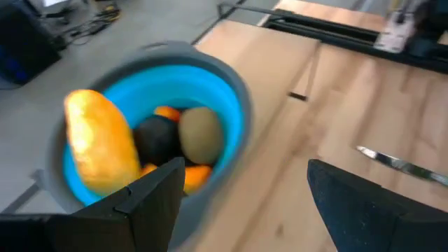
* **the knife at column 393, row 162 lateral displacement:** 11.1 in right
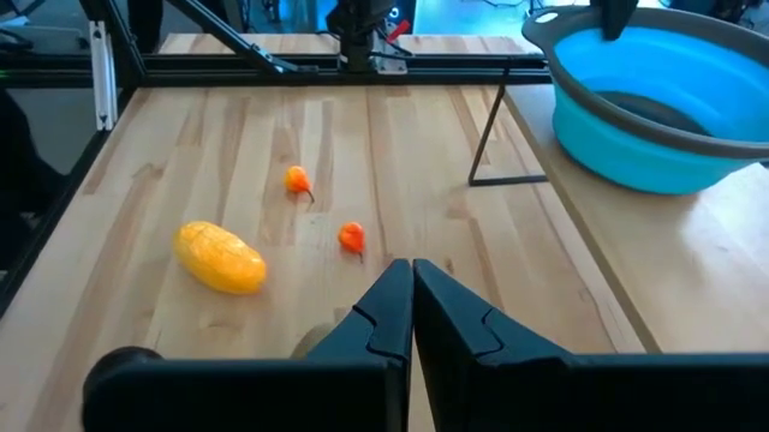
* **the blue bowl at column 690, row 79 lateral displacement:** 10.7 in right
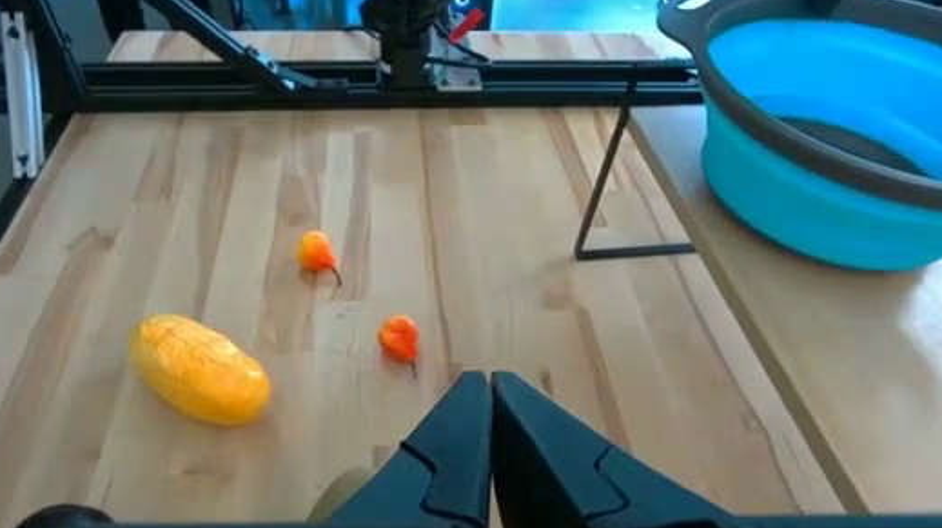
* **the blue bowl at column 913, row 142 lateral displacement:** 10.8 in right
